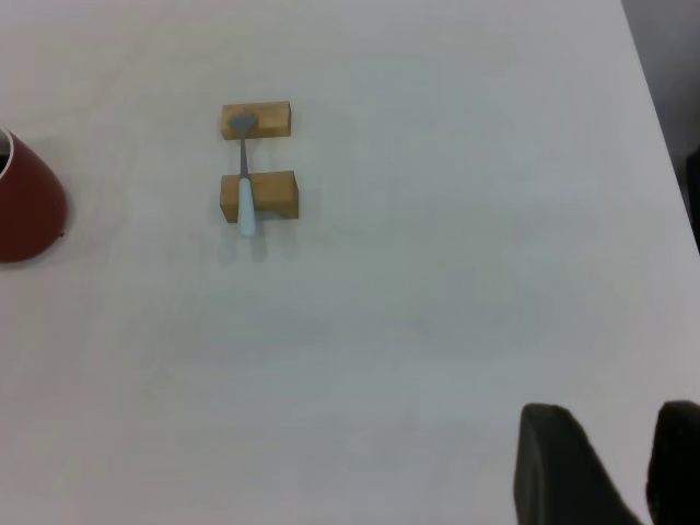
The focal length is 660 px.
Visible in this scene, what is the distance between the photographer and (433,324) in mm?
509

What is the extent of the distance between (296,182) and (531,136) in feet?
0.69

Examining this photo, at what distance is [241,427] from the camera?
481mm

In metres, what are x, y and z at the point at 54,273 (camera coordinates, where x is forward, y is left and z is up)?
(0.553, 0.239, -0.005)

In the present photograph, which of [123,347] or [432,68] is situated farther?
[432,68]

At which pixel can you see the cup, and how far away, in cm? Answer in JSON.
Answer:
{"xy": [28, 213], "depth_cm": 53.2}

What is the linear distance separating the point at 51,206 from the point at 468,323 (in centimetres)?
35.3

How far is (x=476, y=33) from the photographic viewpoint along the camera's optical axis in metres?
0.65

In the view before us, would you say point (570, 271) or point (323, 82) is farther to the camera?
point (323, 82)

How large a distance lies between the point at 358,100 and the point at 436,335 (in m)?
0.25

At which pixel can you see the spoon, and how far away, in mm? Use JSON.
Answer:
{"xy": [245, 186], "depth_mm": 545}

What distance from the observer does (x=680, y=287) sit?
0.51 m

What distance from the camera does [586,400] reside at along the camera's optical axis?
1.553ft

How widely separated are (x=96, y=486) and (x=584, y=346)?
14.27 inches

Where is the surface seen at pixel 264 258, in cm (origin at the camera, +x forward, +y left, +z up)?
(54.7, 6.6, 0.8)

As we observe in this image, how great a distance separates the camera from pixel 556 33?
2.116ft

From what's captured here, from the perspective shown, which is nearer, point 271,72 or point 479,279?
point 479,279

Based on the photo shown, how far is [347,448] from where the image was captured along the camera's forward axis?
0.47m

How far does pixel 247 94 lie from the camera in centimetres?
63.4
